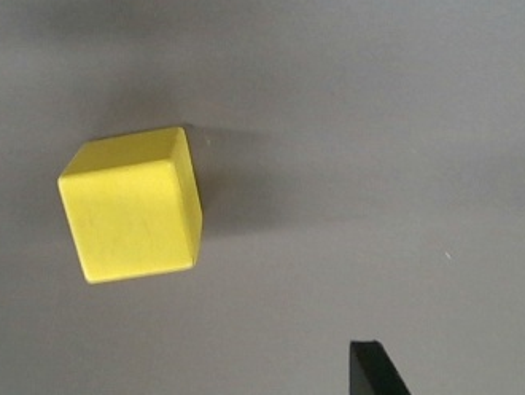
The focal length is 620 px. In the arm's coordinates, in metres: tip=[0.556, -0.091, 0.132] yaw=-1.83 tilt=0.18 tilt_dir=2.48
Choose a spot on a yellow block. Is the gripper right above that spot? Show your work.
Yellow block: pixel (129, 191)
Where the gripper would land: (204, 172)
Gap right in the picture ~ -0.028 m
Gap up in the picture ~ 0.008 m, ignoring height (the point only appears below the landing spot because of the viewpoint)
Picture right, in the arm's axes = (cos(yaw), sin(yaw)) = (cos(-1.83), sin(-1.83)) = (-0.256, -0.967)
Picture up, in the arm's axes = (-sin(yaw), cos(yaw)) = (0.967, -0.256)
Move = gap right * picture right + gap up * picture up = -0.028 * (-0.256, -0.967) + 0.008 * (0.967, -0.256) = (0.015, 0.025) m
Target = tip + move = (0.556, -0.091) + (0.015, 0.025) = (0.571, -0.066) m
Length of the move = sqrt(0.015**2 + 0.025**2) = 0.029 m
Lined up (within 0.02 m)? 0.029 >= 0.02, so no
